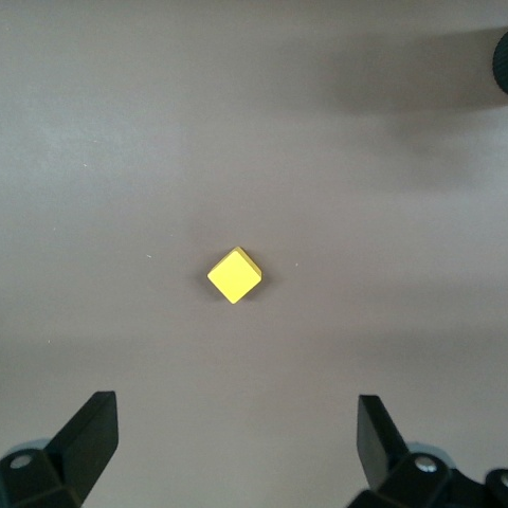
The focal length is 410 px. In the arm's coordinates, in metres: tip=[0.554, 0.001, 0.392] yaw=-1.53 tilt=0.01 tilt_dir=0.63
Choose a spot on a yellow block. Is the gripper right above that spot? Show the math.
Yellow block: at (236, 274)
Spot straight below the gripper: (257, 273)
Gap right in the image ~ -0.027 m
Gap up in the image ~ -0.001 m
Image right, in the arm's axes = (cos(yaw), sin(yaw)) = (cos(-1.53), sin(-1.53)) = (0.041, -0.999)
Image up, in the arm's axes = (-sin(yaw), cos(yaw)) = (0.999, 0.041)
Move = gap right * image right + gap up * image up = -0.027 * (0.041, -0.999) + (-0.001) * (0.999, 0.041) = (-0.002, 0.027) m
New position = tip + move = (0.554, 0.001) + (-0.002, 0.027) = (0.552, 0.028) m
Length of the move = sqrt((-0.002)**2 + 0.027**2) = 0.027 m
Lined up (within 0.02 m)? 0.027 >= 0.02, so no
